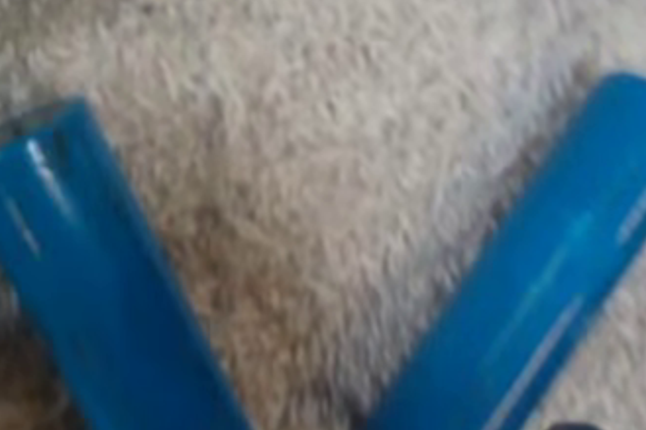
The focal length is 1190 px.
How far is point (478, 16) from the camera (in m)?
0.170
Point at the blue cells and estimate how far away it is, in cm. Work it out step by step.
Pixel: (122, 344)
Edge pixels: (71, 396), (199, 330)
Size in pixels = √((199 - 71)² + (396 - 330)²) = 144 px
True size ≈ 1.7 cm
Distance = focal length · true size / size in pixels = 1190 · 1.7 / 144 = 14.0 cm
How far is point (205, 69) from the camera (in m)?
0.156
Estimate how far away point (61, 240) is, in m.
0.136
